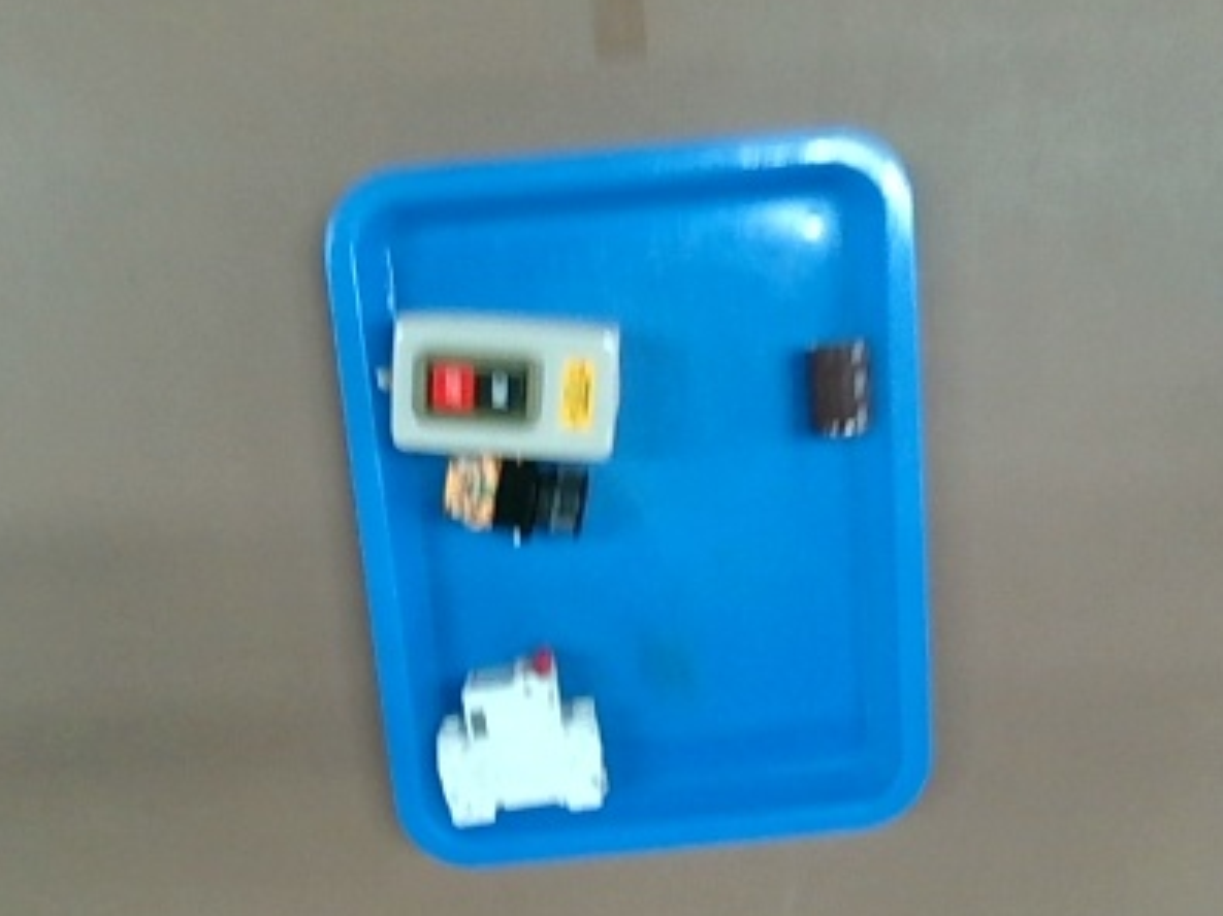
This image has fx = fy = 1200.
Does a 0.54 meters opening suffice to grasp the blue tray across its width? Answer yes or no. yes
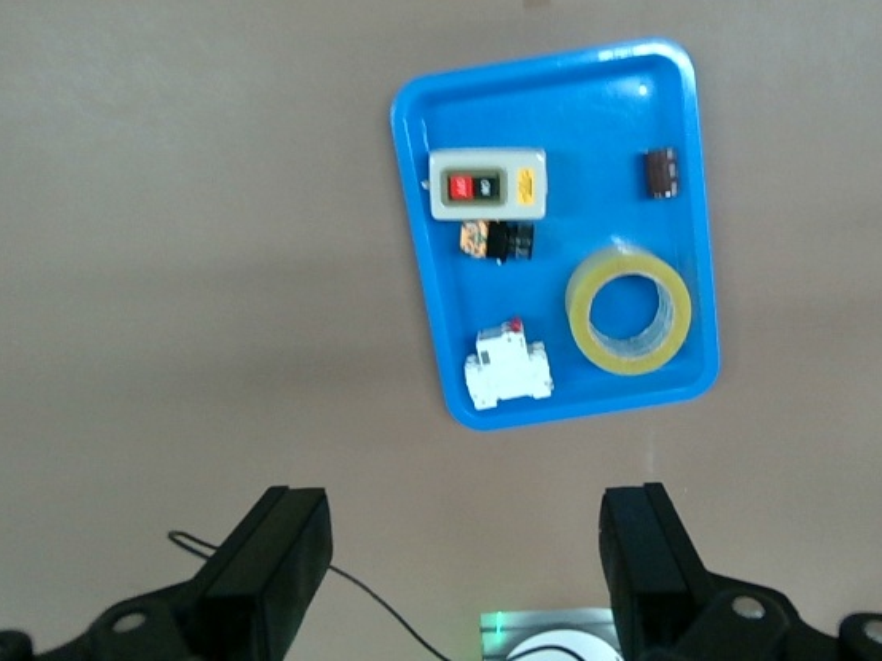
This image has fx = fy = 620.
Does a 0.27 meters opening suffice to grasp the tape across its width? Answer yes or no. yes
